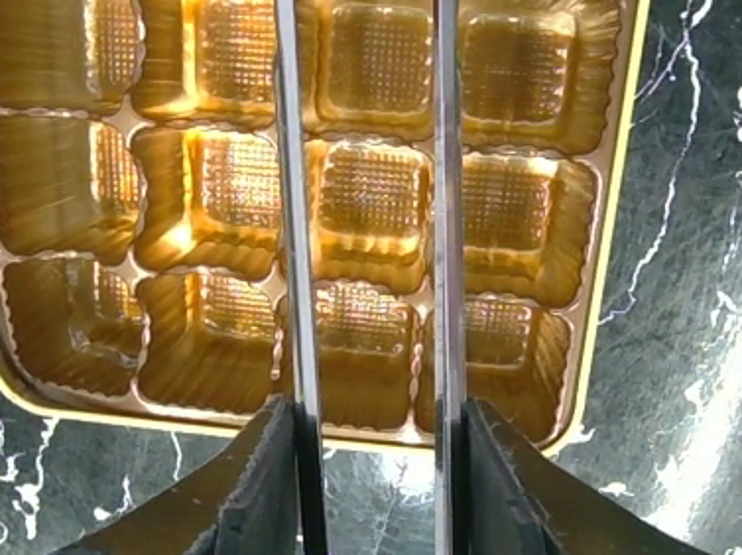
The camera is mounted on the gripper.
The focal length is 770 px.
Advance the TCP 10 centimeters along its approach direction: would it remain short of the gold tin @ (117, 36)? Answer yes or no.
yes

The gold tin, relative to the gripper: left side or right side?
left

